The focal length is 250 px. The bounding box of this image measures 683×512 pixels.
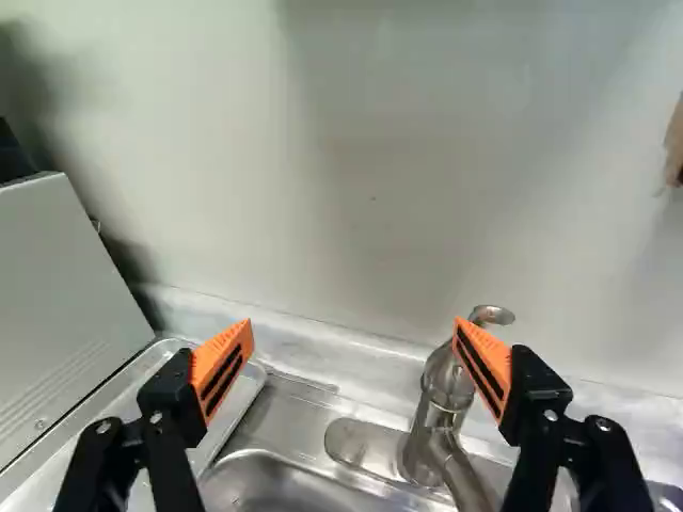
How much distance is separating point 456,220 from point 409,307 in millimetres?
130

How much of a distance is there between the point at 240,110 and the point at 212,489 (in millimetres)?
446

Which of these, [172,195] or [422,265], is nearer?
[422,265]

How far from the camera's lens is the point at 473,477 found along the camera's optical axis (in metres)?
0.175

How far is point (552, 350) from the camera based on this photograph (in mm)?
302

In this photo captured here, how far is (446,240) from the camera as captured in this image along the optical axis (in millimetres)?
272

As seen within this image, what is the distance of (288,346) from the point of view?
40.9 centimetres

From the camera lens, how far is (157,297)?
0.463 m

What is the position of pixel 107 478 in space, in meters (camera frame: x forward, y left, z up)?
(0.087, 0.088, -0.077)

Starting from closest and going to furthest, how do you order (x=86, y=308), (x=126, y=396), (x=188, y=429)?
(x=188, y=429) < (x=86, y=308) < (x=126, y=396)

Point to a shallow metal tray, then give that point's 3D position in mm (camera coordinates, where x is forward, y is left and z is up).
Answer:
(238, 411), at (369, 165, -212)

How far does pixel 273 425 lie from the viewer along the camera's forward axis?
0.358 m

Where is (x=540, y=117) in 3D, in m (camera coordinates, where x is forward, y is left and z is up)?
(0.199, -0.152, 0.119)

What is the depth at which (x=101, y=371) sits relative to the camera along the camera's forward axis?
37.5 centimetres

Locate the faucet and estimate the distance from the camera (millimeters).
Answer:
[433, 421], 235 millimeters

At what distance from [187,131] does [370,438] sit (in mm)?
450

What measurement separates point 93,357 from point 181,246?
7.96 inches

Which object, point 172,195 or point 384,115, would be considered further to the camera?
point 172,195

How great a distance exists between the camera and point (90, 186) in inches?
15.62
